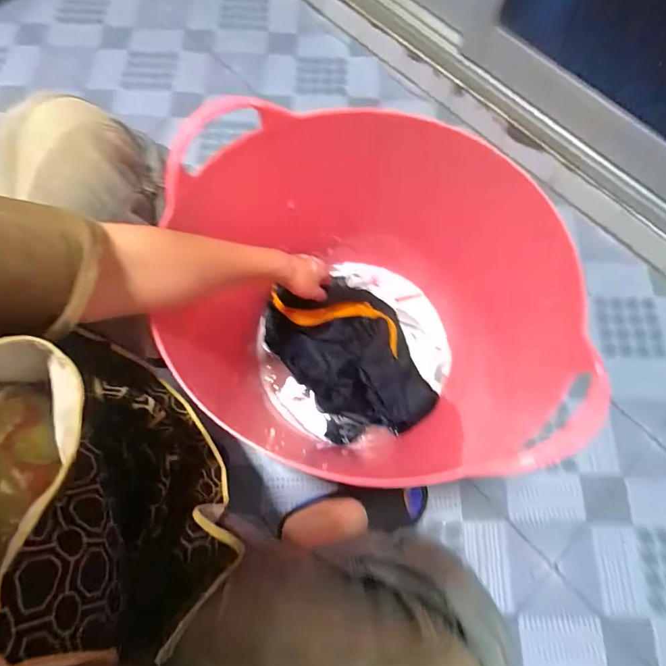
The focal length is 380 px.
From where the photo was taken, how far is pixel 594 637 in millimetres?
570

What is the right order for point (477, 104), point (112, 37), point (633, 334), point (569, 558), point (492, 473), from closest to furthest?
1. point (492, 473)
2. point (569, 558)
3. point (633, 334)
4. point (477, 104)
5. point (112, 37)

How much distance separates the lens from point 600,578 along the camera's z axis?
59.4cm

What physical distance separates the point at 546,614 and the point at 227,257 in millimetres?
698

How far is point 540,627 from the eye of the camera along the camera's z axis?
1.912 ft

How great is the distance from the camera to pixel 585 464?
63.2 centimetres

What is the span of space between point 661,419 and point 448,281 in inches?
17.52

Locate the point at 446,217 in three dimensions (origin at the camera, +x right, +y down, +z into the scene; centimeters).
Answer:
(18.8, -19.1, 62.7)

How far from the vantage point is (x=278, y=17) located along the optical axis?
3.147 ft

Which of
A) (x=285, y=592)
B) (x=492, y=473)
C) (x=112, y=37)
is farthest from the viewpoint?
(x=112, y=37)

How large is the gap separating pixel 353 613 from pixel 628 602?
1.951 feet

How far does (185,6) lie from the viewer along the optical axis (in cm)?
95.8

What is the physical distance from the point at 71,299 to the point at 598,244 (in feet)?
3.00

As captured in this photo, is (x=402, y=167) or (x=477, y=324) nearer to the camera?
(x=402, y=167)

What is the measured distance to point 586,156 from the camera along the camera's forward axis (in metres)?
0.74

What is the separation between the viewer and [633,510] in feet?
2.06

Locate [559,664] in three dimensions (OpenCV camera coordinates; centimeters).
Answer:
(33.2, 48.5, 56.1)

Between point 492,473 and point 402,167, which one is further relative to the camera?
point 402,167

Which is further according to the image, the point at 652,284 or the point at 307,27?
the point at 307,27

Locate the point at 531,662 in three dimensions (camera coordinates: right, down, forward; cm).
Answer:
(29.2, 48.6, 56.6)

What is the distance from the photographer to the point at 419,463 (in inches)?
26.14

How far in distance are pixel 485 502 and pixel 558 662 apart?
0.23 meters

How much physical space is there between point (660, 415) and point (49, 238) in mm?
904
